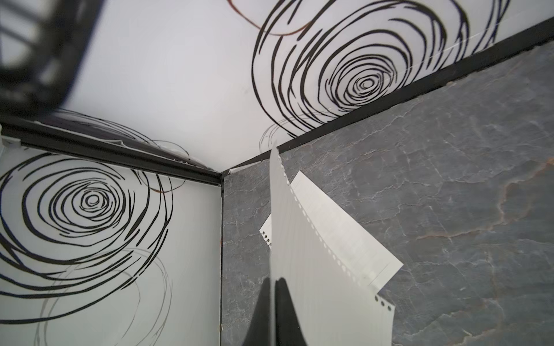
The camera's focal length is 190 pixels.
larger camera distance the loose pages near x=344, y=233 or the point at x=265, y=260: point at x=265, y=260
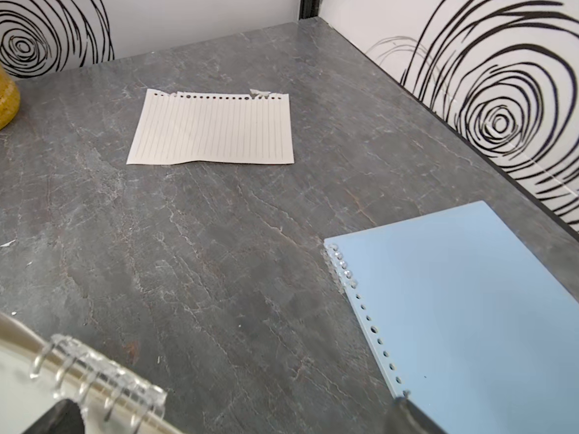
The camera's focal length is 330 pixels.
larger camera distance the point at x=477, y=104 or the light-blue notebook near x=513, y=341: point at x=477, y=104
